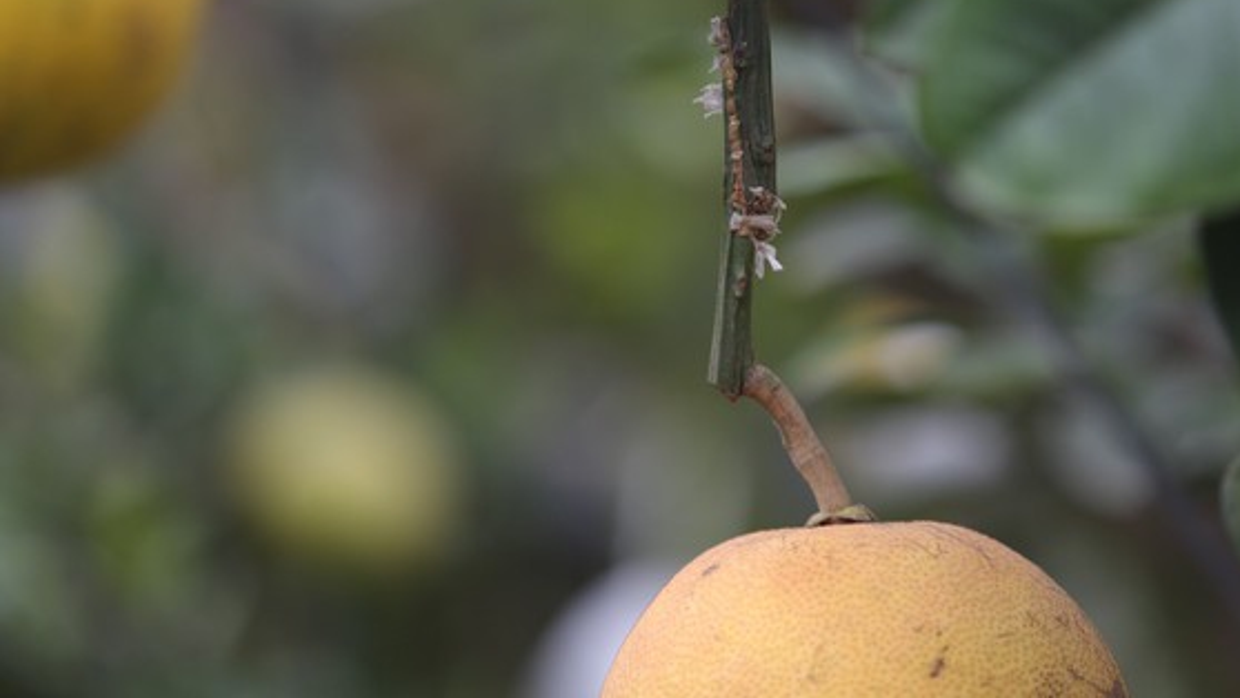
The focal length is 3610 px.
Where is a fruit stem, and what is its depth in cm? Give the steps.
Position in the image: (805, 450)
Edge pixels: (754, 365), (850, 521)
Apparent size = √((850 − 754)² + (521 − 365)²) = 183 px
Actual size ≈ 4.0 cm
Depth = focal length × actual size ÷ apparent size = 3610 × 4.0 ÷ 183 = 78.9 cm
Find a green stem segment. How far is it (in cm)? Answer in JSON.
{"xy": [745, 92], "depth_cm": 74.9}
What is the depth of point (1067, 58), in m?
0.70
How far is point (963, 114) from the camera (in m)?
0.71
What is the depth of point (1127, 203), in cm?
69.0
